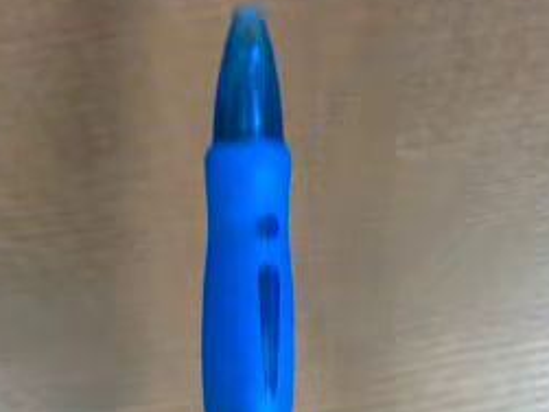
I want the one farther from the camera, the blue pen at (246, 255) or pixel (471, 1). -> pixel (471, 1)
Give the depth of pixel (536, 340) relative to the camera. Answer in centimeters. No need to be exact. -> 12 cm
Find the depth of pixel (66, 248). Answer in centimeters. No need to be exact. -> 12 cm
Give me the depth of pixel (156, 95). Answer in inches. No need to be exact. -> 5 in
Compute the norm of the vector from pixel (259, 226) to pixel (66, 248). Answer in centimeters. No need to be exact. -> 5 cm
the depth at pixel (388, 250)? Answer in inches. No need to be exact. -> 5 in
